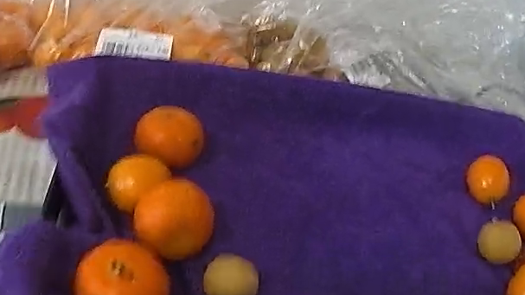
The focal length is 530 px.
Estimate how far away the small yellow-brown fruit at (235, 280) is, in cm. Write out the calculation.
Real size ≈ 2.6 cm
Opposite edges: (202, 280), (259, 280)
Size in pixels = 259 - 202 = 57 px
Depth = focal length × real size / size in pixels = 530 × 2.6 / 57 = 24.2 cm
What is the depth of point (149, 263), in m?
0.227
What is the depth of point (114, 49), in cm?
37.2
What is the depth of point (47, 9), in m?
0.375
